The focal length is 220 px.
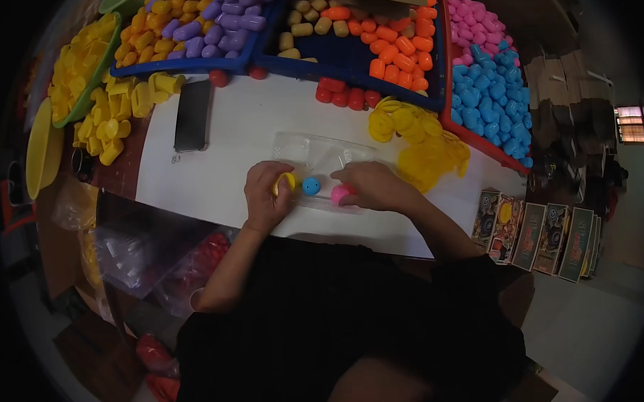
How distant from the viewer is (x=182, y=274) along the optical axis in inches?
35.36

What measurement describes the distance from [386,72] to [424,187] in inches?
10.03

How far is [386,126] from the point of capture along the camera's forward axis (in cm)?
39.2

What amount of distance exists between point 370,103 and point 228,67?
0.281 m

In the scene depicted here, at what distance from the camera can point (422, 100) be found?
14.28 inches

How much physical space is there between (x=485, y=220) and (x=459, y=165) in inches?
6.29

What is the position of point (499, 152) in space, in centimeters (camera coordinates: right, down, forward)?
(43.0, -12.0, 39.1)

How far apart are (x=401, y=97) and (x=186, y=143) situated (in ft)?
1.396

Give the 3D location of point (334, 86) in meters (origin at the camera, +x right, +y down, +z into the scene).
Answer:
(0.019, -0.201, 0.347)

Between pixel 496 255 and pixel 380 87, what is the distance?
1.606ft

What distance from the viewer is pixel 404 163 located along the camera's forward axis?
1.367ft

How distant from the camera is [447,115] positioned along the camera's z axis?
35.9 centimetres

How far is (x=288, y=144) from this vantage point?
0.386 metres

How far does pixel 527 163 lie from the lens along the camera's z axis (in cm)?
39.2

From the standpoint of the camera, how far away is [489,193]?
429 mm

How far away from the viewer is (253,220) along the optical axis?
351mm

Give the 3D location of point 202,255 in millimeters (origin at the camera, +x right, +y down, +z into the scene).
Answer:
(-606, 271, 959)
